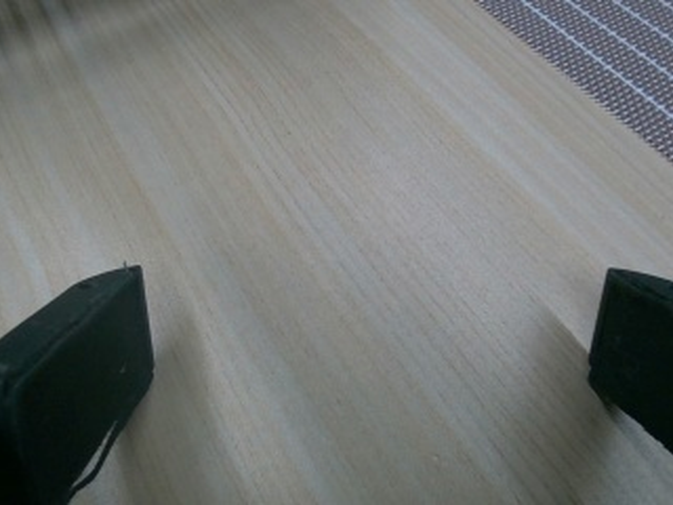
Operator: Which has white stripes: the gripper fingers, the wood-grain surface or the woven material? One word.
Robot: Woven
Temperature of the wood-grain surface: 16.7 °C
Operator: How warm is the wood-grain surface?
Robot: The wood-grain surface is at 16.7 °C.
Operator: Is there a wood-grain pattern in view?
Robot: Yes, there is.
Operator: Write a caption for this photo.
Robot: Two dark gripper fingers hover over a pale wood-grain surface with a woven, striped material in the corner.
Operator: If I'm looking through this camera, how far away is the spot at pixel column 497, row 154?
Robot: approx. 123 mm
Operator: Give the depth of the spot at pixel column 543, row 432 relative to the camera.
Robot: approx. 91 mm
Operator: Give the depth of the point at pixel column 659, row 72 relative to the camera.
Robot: approx. 137 mm
